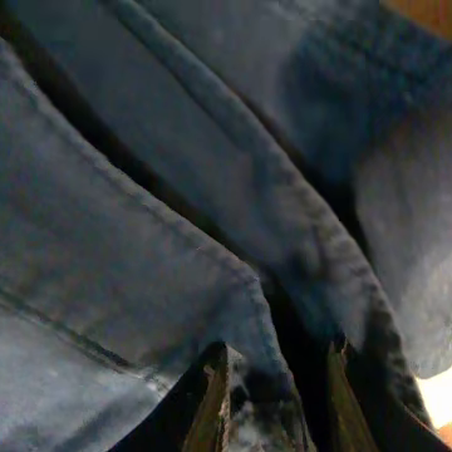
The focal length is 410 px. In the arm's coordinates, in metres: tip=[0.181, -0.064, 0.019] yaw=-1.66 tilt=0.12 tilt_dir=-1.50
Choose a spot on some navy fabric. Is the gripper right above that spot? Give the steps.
Navy fabric: at (268, 339)
Going straight down, the gripper lands at: (265, 317)
Error right in the image ≈ 0.000 m
Error up in the image ≈ -0.005 m
Image right, in the arm's axes = (cos(yaw), sin(yaw)) = (cos(-1.66), sin(-1.66)) = (-0.089, -0.996)
Image up, in the arm's axes = (-sin(yaw), cos(yaw)) = (0.996, -0.089)
Move = error right × image right + error up × image up = 0.000 × (-0.089, -0.996) + (-0.005) × (0.996, -0.089) = (-0.005, 0.000) m
Target = tip + move = (0.181, -0.064) + (-0.005, 0.000) = (0.176, -0.064) m
Distance to move = √((-0.005)² + 0.000²) = 0.005 m
Lined up (within 0.02 m)? 0.005 < 0.02, so yes
